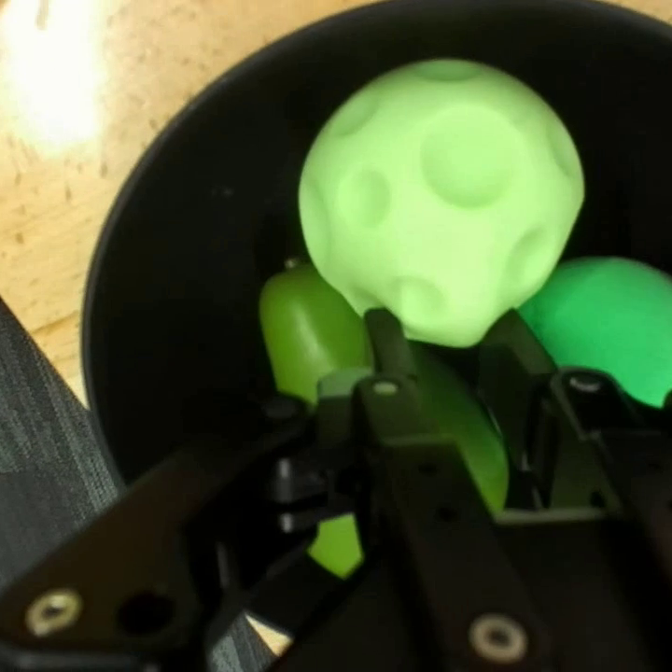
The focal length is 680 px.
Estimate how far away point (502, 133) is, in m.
0.145
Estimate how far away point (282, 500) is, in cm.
11.9
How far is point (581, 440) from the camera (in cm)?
11.0
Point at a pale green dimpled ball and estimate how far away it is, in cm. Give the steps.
Position in the image: (441, 192)
Edge pixels: (342, 294), (540, 97)
Size in the image = √((540 − 342)² + (294 − 97)²) = 279 px
Real size ≈ 6.4 cm
Depth = focal length × real size ÷ size in the image = 680 × 6.4 ÷ 279 = 15.6 cm
